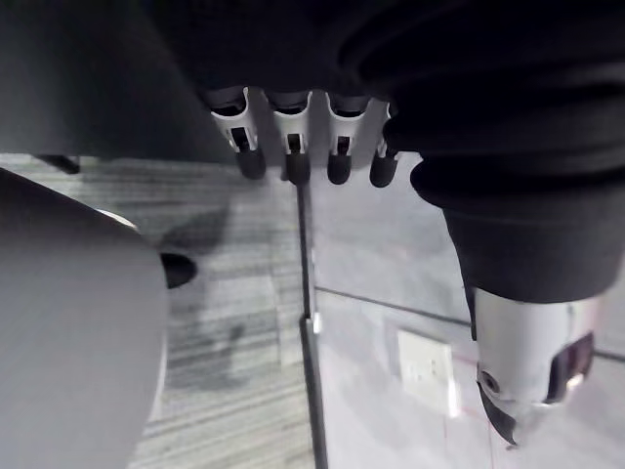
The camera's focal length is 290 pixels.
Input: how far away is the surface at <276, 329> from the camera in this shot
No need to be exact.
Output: The camera is 67 cm from the surface at <276, 329>.
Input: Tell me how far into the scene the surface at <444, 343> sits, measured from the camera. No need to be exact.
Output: Close to 34 cm.
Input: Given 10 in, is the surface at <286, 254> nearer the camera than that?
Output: no
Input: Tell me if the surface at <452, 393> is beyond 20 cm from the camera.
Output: yes
